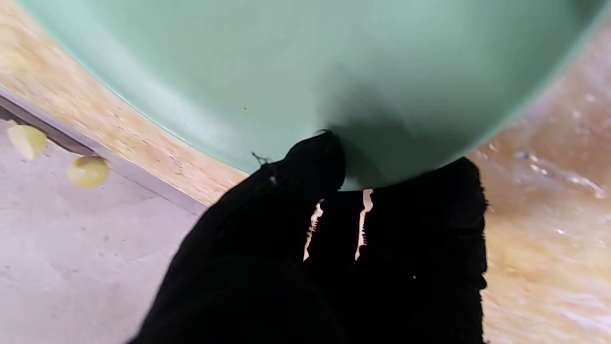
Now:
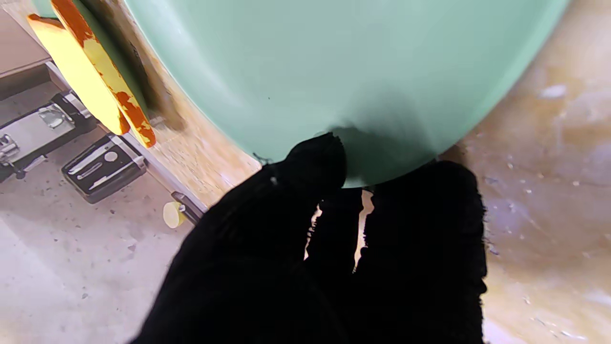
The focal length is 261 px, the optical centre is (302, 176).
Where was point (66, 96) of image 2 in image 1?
out of view
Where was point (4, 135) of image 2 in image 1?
out of view
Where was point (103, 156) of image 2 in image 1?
out of view
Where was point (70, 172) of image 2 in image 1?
out of view
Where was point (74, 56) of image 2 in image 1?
out of view
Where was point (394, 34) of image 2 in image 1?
out of view
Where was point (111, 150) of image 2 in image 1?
out of view
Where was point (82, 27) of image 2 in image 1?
out of view
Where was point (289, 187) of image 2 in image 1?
on the gripper
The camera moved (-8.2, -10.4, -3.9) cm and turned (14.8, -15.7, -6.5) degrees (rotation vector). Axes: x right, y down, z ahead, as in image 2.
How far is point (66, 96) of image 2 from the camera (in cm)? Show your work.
Same point in image 1: out of view, so can't triangulate
Depth by eye ≈ 51.1 cm
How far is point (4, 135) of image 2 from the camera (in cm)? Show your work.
Same point in image 1: out of view, so can't triangulate
Depth by eye ≈ 44.6 cm
